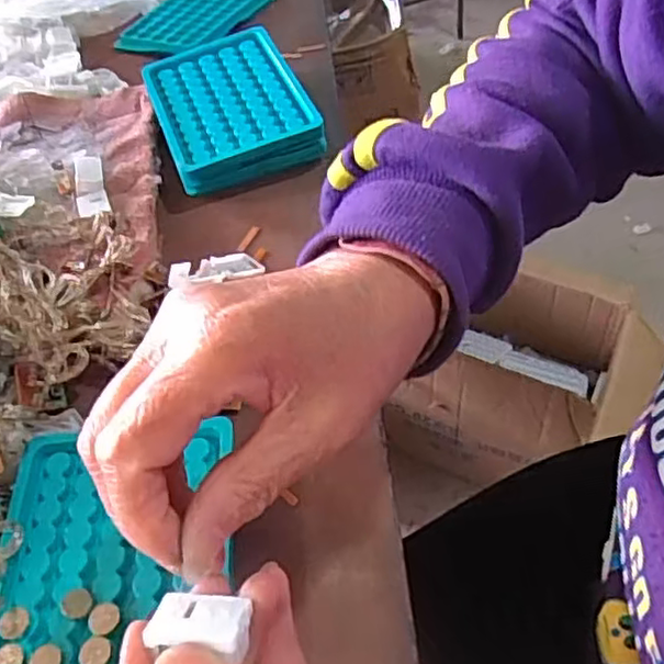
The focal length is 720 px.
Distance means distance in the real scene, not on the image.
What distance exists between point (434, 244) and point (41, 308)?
20.1 centimetres

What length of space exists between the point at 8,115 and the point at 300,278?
0.39m

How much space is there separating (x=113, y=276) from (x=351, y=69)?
1112 millimetres

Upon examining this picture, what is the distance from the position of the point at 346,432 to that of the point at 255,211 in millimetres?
259

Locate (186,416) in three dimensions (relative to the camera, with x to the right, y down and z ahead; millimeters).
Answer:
(-39, 22, 190)

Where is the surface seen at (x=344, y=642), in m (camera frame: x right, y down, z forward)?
(0.004, 0.112, 0.270)

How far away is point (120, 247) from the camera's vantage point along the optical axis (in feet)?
1.29

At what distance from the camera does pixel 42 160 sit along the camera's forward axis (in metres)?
0.47

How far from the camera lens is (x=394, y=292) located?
23.5 cm

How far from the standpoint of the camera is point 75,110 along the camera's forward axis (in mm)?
522

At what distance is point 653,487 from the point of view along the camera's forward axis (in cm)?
27.4

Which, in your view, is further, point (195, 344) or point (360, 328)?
point (360, 328)

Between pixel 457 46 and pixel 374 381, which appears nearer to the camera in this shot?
pixel 374 381

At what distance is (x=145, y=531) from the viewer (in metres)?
0.19

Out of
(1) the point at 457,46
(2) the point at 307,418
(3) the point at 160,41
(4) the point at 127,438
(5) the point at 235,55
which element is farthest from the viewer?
(1) the point at 457,46

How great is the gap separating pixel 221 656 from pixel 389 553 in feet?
0.38

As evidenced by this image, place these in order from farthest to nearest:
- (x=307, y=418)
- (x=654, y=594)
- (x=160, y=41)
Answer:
(x=160, y=41), (x=654, y=594), (x=307, y=418)

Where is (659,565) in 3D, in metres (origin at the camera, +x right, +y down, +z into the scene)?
(0.114, 0.081, 0.267)

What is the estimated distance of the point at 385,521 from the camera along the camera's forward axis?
12.07 inches

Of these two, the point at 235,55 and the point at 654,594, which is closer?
the point at 654,594

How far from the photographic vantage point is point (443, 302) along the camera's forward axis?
0.800ft

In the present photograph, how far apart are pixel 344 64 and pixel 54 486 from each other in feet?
4.01

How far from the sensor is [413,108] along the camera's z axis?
1.50 m
